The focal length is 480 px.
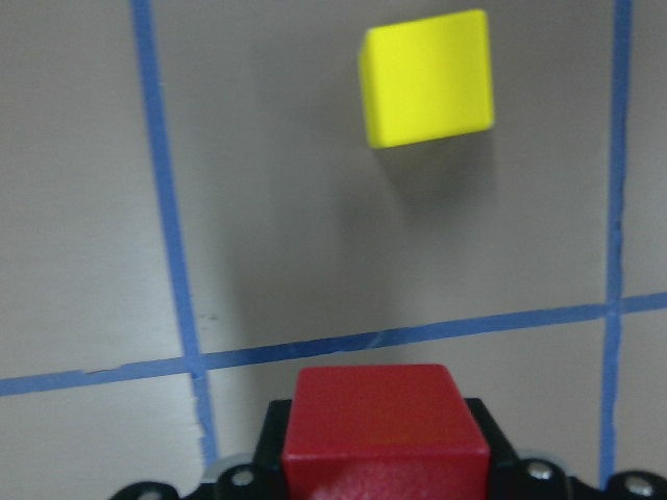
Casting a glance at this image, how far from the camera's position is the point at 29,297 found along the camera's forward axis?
26.5 centimetres

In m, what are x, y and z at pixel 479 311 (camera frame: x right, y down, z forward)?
(0.082, 0.034, 0.277)

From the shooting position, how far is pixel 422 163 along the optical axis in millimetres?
259

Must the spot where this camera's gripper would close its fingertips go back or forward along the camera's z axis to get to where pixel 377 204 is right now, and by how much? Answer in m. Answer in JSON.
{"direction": "forward", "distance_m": 0.102}

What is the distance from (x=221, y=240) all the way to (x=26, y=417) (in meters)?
0.16

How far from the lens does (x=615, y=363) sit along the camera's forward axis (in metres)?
0.29

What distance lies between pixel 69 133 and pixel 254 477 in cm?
21.5

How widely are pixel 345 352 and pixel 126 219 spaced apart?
141 millimetres

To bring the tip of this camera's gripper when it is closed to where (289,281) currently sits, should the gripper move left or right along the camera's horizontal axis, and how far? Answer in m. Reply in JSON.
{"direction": "left", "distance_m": 0.039}

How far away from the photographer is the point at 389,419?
5.02 inches

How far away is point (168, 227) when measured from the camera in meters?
0.26

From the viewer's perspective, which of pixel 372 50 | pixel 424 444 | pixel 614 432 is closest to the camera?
pixel 424 444

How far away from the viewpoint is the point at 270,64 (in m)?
0.25

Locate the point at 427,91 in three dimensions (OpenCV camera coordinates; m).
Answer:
(0.039, -0.068, 0.205)

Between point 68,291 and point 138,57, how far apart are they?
0.13 metres

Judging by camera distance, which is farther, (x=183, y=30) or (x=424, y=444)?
(x=183, y=30)

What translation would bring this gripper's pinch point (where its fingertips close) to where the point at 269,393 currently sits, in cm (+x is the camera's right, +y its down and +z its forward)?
(-5.1, 2.5, 12.1)

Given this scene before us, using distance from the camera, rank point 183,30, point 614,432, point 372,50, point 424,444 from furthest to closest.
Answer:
point 614,432 → point 183,30 → point 372,50 → point 424,444

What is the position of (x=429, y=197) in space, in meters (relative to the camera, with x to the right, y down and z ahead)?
(0.051, -0.030, 0.263)

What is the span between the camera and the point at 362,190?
26.1 centimetres

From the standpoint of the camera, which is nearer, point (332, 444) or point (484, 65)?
point (332, 444)

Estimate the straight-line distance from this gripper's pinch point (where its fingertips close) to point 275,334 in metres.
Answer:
0.12

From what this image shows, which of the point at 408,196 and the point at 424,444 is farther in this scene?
the point at 408,196

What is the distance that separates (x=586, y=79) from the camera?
0.25 meters

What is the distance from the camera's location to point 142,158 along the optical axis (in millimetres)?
253

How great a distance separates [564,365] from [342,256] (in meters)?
0.15

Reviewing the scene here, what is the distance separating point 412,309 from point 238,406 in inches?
4.56
